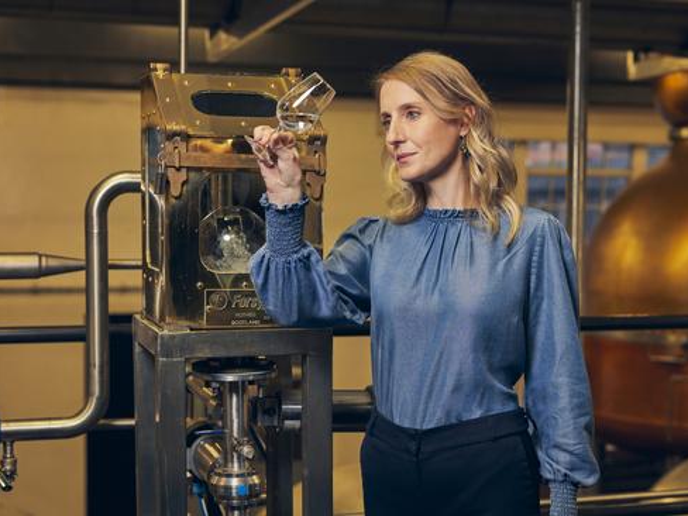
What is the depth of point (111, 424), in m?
2.215
